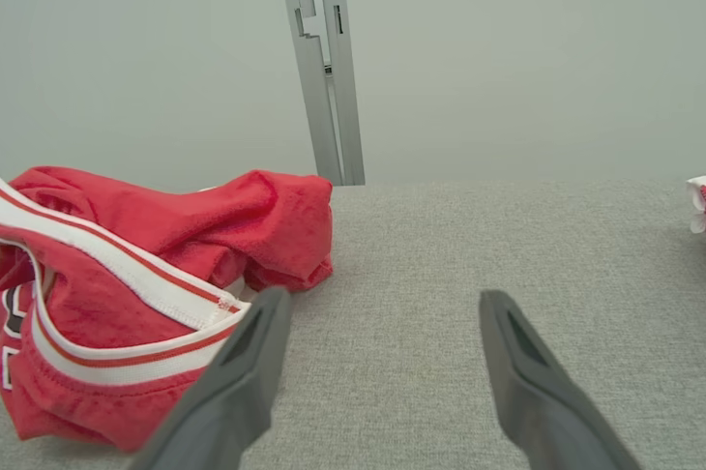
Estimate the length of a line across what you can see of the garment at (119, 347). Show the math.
Physical span ≈ 12.7 cm
Opposite edges: (118, 447), (123, 183)
Apparent span = √((123 - 118)² + (447 - 183)²) = 264 px
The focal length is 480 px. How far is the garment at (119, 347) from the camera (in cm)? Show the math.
Depth = focal length · physical span / apparent span = 480 · 12.7 / 264 = 23.1 cm
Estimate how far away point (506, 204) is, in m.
0.389
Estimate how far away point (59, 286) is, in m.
0.199
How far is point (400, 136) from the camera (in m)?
0.731
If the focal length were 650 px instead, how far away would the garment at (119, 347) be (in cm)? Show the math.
Depth = focal length · physical span / apparent span = 650 · 12.7 / 264 = 31.3 cm
